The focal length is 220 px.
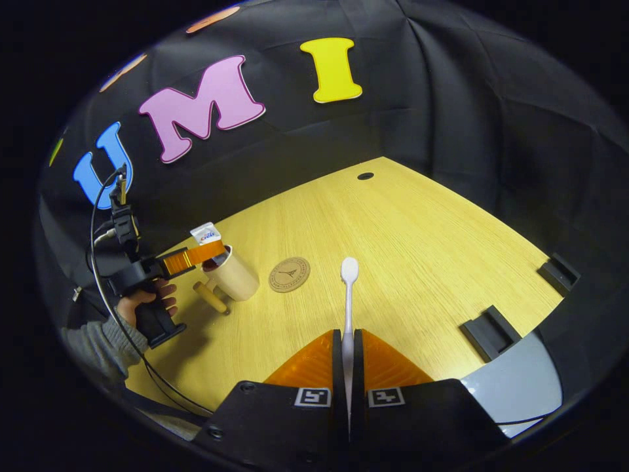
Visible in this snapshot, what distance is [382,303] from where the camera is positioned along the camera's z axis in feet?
0.908

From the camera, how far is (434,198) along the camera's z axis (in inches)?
16.82

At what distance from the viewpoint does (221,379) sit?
0.249 meters

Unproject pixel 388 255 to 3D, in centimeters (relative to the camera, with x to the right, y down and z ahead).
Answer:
(12.8, 3.8, 34.9)

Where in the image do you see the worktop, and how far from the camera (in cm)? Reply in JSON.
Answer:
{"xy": [417, 256], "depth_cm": 32.0}

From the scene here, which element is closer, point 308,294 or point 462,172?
point 308,294

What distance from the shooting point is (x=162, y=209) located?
64.8 cm

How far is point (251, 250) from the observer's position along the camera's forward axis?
1.737 feet

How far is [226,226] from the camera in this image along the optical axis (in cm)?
72.3

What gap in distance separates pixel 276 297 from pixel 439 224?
1.145 ft

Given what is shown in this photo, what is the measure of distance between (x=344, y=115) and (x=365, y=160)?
0.227 metres

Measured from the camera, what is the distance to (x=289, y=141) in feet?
2.094

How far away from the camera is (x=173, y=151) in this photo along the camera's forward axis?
0.522 metres

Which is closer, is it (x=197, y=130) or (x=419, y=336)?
(x=419, y=336)

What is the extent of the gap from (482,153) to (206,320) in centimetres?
92.0

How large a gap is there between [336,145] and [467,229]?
55.6cm

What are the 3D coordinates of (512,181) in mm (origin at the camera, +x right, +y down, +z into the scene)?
(584, -198, 394)

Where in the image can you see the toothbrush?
[348,295]

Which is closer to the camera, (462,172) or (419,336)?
(419,336)
